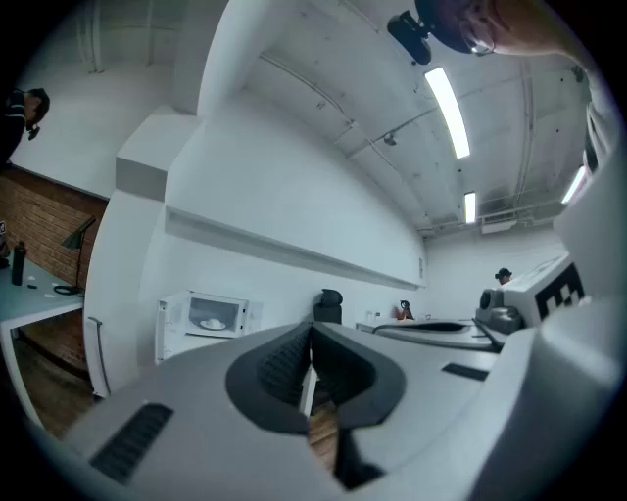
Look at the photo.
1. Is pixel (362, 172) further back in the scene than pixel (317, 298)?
Yes.
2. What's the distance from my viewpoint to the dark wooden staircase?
I can't find the dark wooden staircase in this picture.
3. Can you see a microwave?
Yes.
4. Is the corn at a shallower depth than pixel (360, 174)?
I can't tell, because I don't see any corn.
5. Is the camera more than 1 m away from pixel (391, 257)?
Yes.
